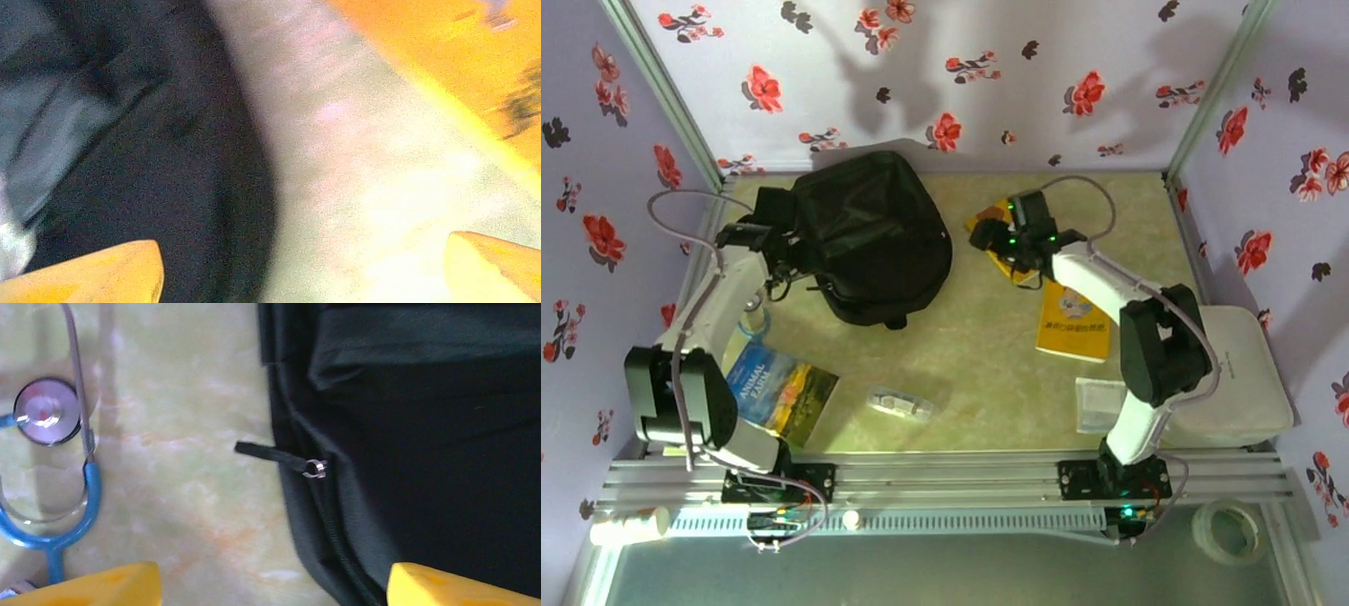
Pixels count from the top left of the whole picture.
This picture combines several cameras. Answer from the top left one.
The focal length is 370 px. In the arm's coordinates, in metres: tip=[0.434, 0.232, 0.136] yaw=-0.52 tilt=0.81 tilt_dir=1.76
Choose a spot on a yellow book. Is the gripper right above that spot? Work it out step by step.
Yellow book: at (483, 2)
Going straight down, the gripper lands at: (434, 203)
Offset right in the image: about 0.035 m
Offset up in the image: about 0.095 m
Image right, in the arm's axes = (cos(yaw), sin(yaw)) = (cos(-0.52), sin(-0.52)) = (0.868, -0.497)
Image up, in the arm's axes = (-sin(yaw), cos(yaw)) = (0.497, 0.868)
Move = offset right * image right + offset up * image up = 0.035 * (0.868, -0.497) + 0.095 * (0.497, 0.868) = (0.078, 0.065) m
Goal = tip + move = (0.434, 0.232) + (0.078, 0.065) = (0.512, 0.297) m
Length of the move = sqrt(0.078^2 + 0.065^2) = 0.102 m
Lined up (within 0.02 m)? 0.102 >= 0.02, so no
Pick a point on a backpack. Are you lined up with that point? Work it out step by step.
Backpack: at (130, 117)
Going straight down, the gripper lands at: (434, 203)
Offset right in the image: about -0.195 m
Offset up in the image: about 0.058 m
Image right, in the arm's axes = (cos(yaw), sin(yaw)) = (cos(-0.52), sin(-0.52)) = (0.868, -0.497)
Image up, in the arm's axes = (-sin(yaw), cos(yaw)) = (0.497, 0.868)
Move = offset right * image right + offset up * image up = -0.195 * (0.868, -0.497) + 0.058 * (0.497, 0.868) = (-0.140, 0.147) m
Goal = tip + move = (0.434, 0.232) + (-0.140, 0.147) = (0.294, 0.379) m
Length of the move = sqrt((-0.140)^2 + 0.147^2) = 0.203 m
Lined up (within 0.02 m)? 0.203 >= 0.02, so no
